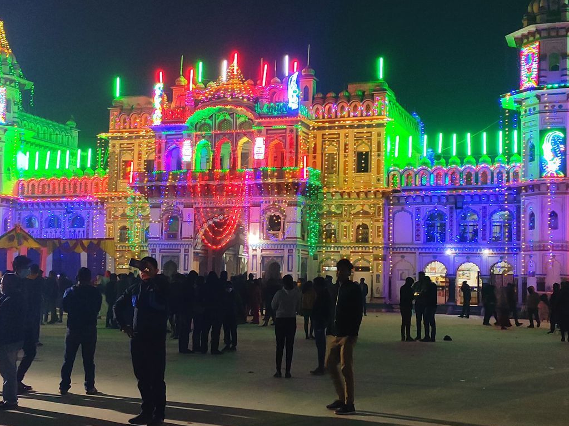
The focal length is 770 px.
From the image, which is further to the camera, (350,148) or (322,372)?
(350,148)

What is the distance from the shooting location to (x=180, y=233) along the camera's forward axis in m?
47.0

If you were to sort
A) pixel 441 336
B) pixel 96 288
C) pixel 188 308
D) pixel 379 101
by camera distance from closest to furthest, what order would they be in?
1. pixel 96 288
2. pixel 188 308
3. pixel 441 336
4. pixel 379 101

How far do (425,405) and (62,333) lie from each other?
1341 cm

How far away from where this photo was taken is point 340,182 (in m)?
46.6

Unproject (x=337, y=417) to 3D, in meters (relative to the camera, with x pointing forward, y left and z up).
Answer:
(9.03, -0.62, -2.42)

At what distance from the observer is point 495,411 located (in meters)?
9.60

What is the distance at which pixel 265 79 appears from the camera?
4748 cm

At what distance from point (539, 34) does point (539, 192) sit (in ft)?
27.1

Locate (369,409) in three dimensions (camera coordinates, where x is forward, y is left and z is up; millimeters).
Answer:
(9679, -1073, -2484)

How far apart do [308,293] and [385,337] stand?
7847 millimetres

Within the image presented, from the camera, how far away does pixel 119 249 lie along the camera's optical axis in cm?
5051

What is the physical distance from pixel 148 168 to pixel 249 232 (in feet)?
27.4

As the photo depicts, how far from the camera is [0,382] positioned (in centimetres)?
1168

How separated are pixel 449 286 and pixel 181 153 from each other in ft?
60.6

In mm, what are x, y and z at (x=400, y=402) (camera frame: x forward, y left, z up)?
(10225, -1549, -2534)

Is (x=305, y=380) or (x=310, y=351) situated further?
(x=310, y=351)

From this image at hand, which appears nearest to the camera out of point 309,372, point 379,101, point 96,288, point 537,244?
point 96,288

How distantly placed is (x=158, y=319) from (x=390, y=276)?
123ft

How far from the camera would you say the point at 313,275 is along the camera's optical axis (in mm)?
45726

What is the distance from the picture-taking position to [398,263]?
45078 millimetres

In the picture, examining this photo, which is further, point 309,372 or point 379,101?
point 379,101

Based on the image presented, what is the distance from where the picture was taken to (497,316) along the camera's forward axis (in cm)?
2692
